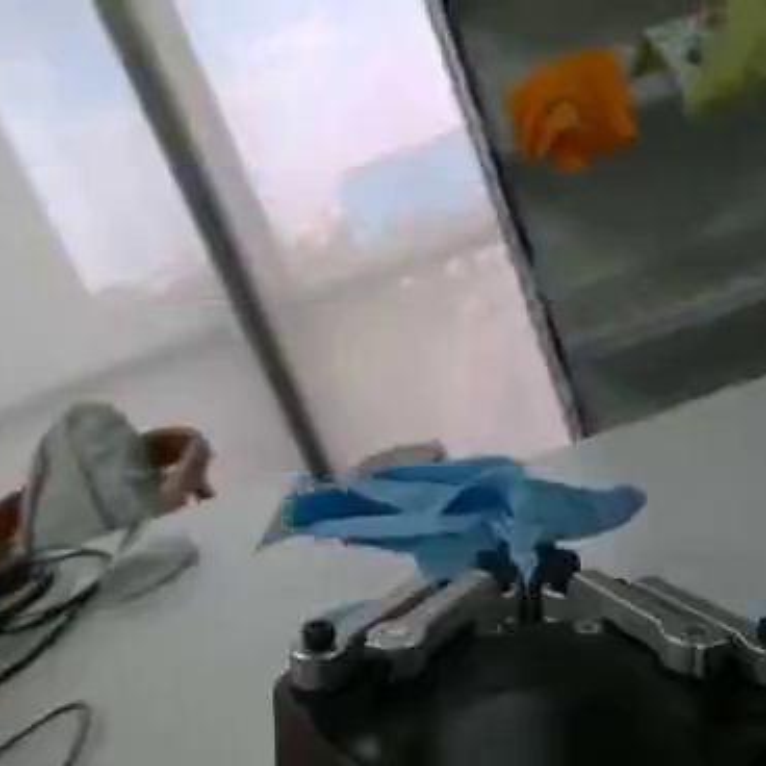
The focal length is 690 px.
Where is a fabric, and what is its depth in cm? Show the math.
Position in the image: (94, 481)
Edges: (31, 480), (150, 465)
Size in pixels = √((150 − 31)² + (480 − 465)²) = 120 px
True size ≈ 25.8 cm
Distance from the camera = focal length × true size ÷ size in pixels = 690 × 25.8 ÷ 120 = 148.3 cm
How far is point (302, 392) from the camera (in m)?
1.821
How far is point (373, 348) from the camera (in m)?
1.773
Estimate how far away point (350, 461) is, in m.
1.869
